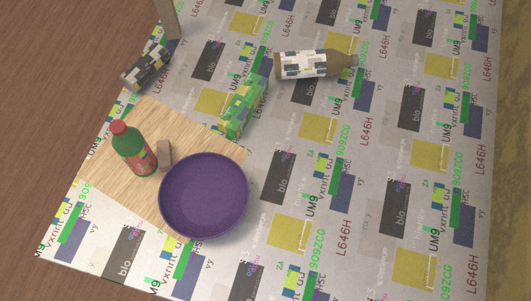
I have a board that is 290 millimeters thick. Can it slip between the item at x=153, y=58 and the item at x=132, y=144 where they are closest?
No.
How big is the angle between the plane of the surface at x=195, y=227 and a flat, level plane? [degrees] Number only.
30
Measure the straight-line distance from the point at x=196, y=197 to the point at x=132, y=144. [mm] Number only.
183
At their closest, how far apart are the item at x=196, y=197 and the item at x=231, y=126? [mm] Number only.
68
